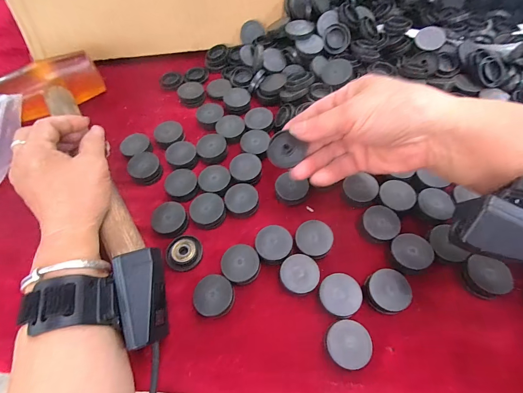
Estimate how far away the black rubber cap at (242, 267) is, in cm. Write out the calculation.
Edges: (240, 244), (240, 285)
Actual size ≈ 3.6 cm
Size in the image = 285 − 244 = 41 px
Focal length ≈ 280 px
Depth = focal length × actual size ÷ size in the image = 280 × 3.6 ÷ 41 = 24.6 cm
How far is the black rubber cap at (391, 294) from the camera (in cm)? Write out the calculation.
Edges: (364, 291), (411, 291)
Actual size ≈ 3.9 cm
Size in the image = 411 − 364 = 47 px
Depth = focal length × actual size ÷ size in the image = 280 × 3.9 ÷ 47 = 23.2 cm
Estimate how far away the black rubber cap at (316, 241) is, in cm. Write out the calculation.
Edges: (294, 239), (334, 239)
Actual size ≈ 3.5 cm
Size in the image = 334 − 294 = 40 px
Depth = focal length × actual size ÷ size in the image = 280 × 3.5 ÷ 40 = 24.5 cm
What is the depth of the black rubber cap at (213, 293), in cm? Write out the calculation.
Edges: (213, 274), (213, 317)
Actual size ≈ 3.6 cm
Size in the image = 317 − 274 = 43 px
Depth = focal length × actual size ÷ size in the image = 280 × 3.6 ÷ 43 = 23.4 cm
